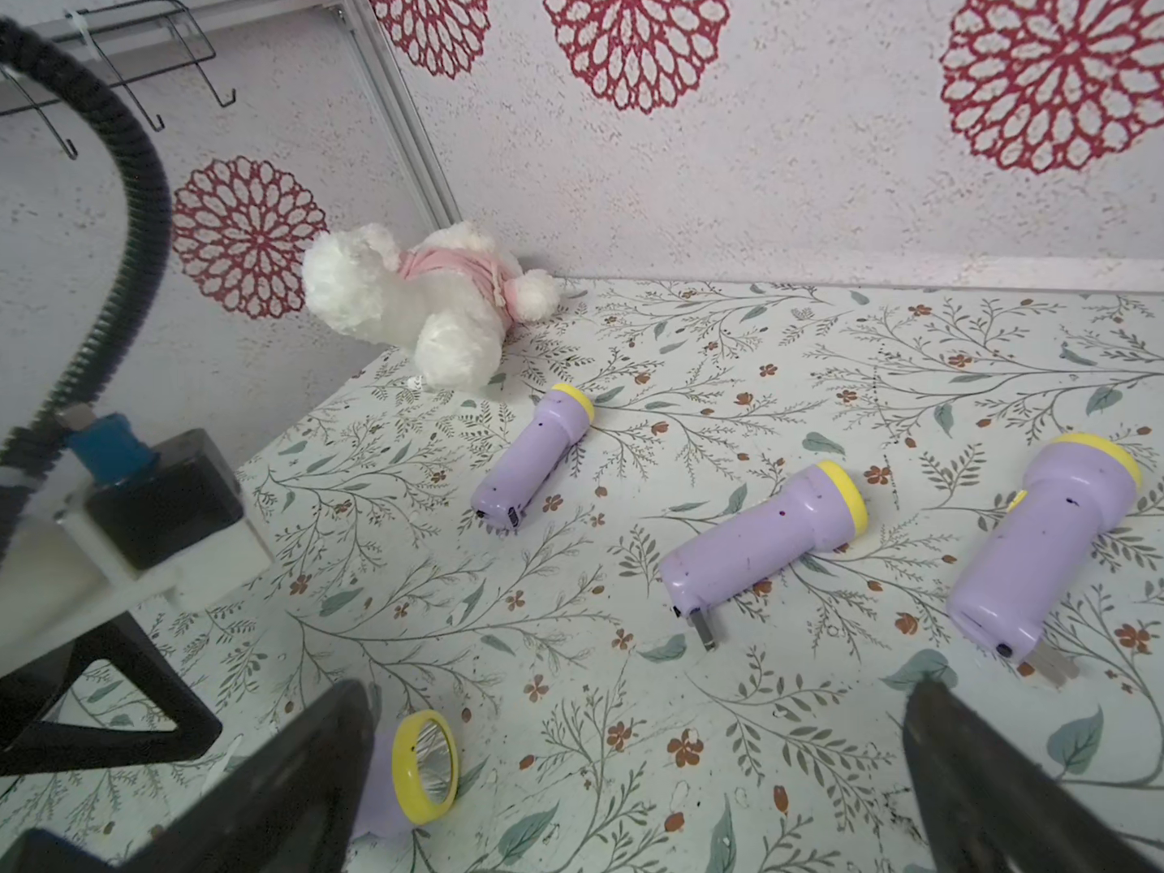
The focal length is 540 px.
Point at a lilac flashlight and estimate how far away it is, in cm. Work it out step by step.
Location: (811, 518)
Endpoints: (675, 612), (849, 478)
Size in pixels = sqrt((849 - 675)**2 + (612 - 478)**2) = 220 px
Actual size ~ 12.1 cm
Depth = focal length * actual size / size in pixels = 540 * 12.1 / 220 = 29.7 cm
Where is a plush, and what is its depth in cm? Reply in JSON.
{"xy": [378, 284], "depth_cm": 47.7}
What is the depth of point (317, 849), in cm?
8.2
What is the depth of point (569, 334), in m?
0.622
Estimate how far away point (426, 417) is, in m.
0.568
